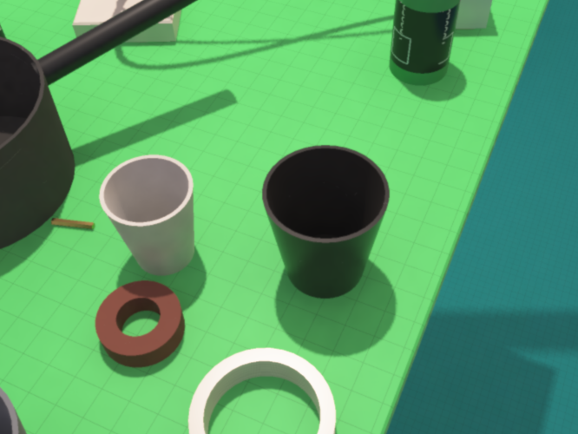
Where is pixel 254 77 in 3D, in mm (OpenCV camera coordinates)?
(-34, -138, 681)

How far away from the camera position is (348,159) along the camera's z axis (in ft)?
1.623

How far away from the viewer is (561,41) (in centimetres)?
207.7

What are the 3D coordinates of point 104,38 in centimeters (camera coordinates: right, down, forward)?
(-15.2, -14.7, 56.5)

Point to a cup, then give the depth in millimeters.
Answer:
(150,200), 540 millimeters

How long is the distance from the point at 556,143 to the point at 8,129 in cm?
152.9

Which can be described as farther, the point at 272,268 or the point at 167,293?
the point at 272,268

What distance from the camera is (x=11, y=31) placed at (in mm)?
741

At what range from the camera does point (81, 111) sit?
2.162 feet

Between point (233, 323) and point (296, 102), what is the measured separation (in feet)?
0.799

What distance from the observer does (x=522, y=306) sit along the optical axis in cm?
151.3

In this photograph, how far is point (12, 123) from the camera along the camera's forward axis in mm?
646

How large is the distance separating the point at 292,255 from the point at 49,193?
8.85 inches

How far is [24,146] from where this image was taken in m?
0.518

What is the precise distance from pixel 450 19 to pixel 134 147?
308 millimetres

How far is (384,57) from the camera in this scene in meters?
0.693
